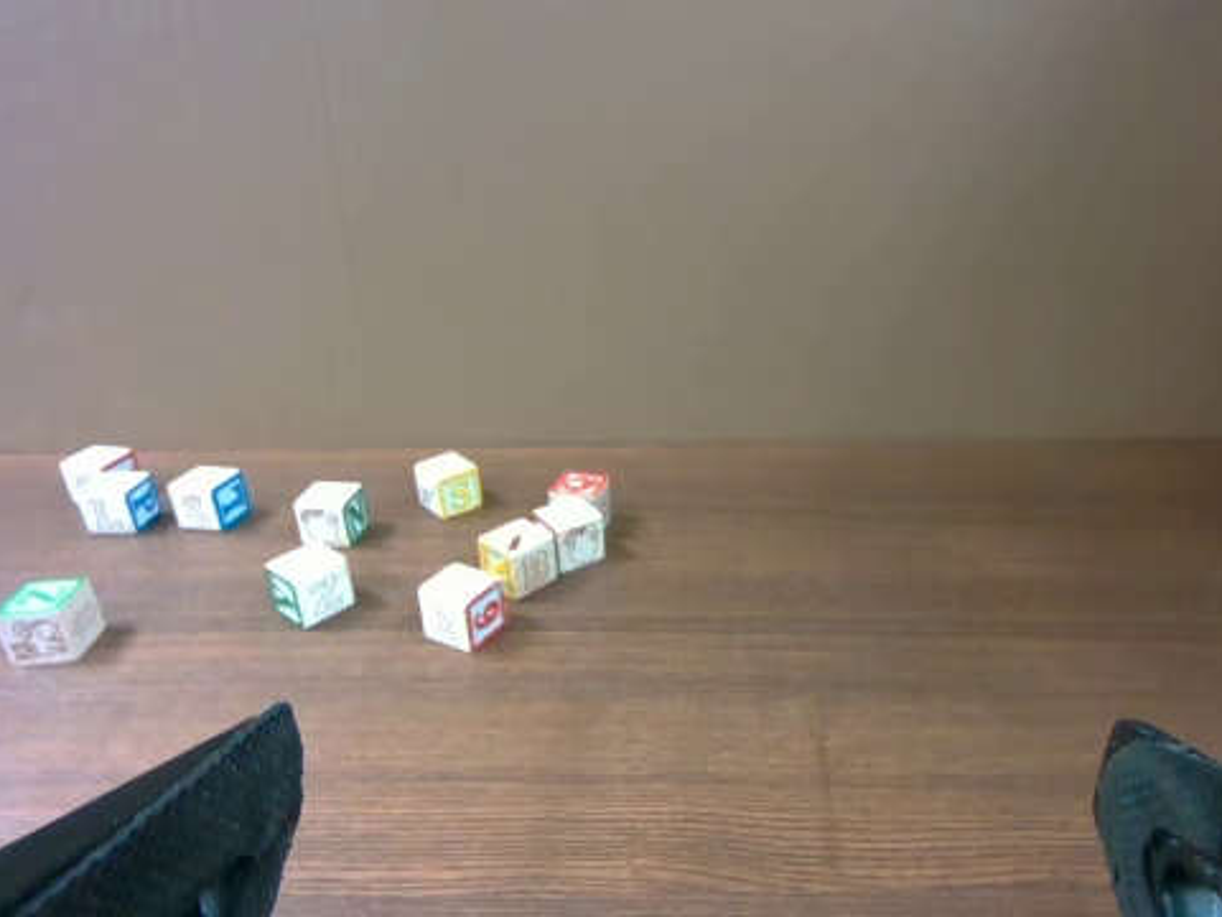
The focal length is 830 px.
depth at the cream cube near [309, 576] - 0.424 m
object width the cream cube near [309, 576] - 0.042 m
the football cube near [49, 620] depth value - 0.393 m
